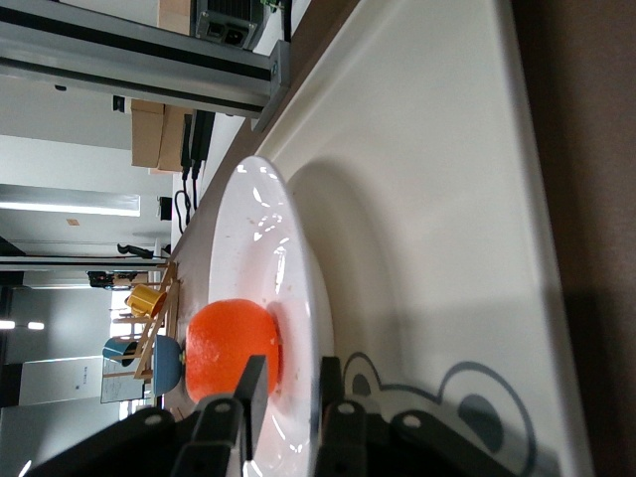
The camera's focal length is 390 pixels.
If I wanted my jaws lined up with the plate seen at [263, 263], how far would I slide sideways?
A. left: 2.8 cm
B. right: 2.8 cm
A.
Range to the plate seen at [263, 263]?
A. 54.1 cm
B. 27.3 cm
B.
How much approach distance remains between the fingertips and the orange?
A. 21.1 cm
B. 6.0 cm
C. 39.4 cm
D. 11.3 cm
B.
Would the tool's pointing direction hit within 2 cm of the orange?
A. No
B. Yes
A.
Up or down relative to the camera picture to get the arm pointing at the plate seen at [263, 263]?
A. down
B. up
B.
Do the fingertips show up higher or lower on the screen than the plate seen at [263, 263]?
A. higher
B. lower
B.
